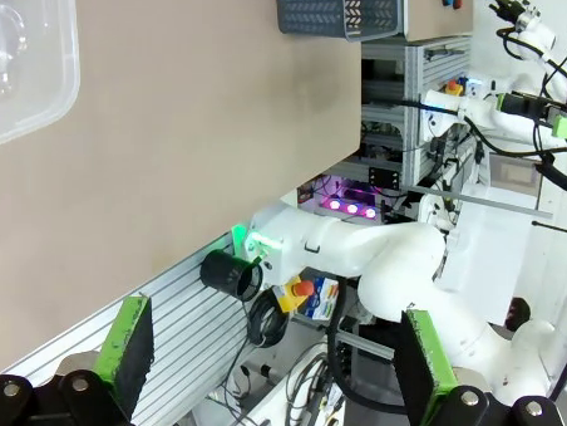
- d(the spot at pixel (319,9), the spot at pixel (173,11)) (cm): 22.9
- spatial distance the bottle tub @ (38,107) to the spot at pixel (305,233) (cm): 60.4
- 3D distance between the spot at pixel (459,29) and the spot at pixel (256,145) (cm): 213.5
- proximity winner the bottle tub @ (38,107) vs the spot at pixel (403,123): bottle tub @ (38,107)
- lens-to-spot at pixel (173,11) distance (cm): 52.4
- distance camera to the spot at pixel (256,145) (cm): 72.4
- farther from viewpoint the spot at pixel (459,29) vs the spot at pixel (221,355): spot at pixel (459,29)
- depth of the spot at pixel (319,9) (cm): 63.6
